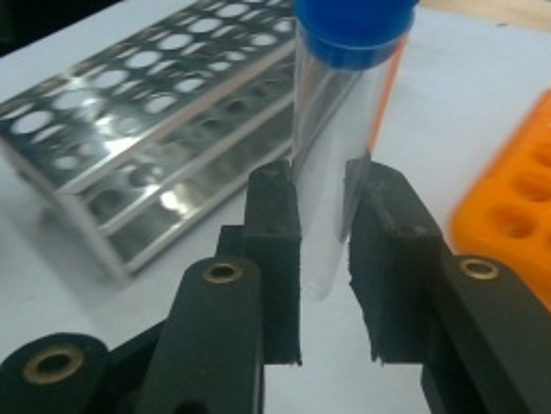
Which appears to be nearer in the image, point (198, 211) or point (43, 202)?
point (198, 211)

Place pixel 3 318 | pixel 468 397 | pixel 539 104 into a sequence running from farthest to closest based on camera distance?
pixel 3 318 → pixel 539 104 → pixel 468 397

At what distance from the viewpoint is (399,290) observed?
0.261 ft

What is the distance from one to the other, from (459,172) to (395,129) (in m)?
0.055

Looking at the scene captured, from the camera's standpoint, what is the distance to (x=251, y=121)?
0.263 metres

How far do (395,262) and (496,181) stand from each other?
0.447 feet

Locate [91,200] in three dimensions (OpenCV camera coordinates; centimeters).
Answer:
(-8.5, -0.3, 21.9)

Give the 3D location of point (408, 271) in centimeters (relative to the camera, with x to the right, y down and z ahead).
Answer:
(2.3, 1.1, 7.8)

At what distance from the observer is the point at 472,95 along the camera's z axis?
1.035ft

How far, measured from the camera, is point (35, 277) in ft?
0.870

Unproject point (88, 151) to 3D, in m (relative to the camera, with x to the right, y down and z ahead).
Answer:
(-0.085, -0.025, 0.214)

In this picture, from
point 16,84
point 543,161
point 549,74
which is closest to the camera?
point 543,161

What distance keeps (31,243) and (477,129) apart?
284 millimetres

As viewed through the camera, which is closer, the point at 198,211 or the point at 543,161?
the point at 543,161

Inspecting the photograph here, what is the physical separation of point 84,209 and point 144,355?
0.519ft

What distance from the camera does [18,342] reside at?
23.6 centimetres

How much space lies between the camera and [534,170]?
19.2cm

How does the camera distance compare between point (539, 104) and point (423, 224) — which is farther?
point (539, 104)

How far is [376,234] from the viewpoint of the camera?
0.083 m

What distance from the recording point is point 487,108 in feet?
0.995

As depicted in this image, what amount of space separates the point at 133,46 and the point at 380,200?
244 mm

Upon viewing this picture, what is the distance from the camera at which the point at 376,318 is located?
85 millimetres

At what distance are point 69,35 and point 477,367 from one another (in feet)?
1.790
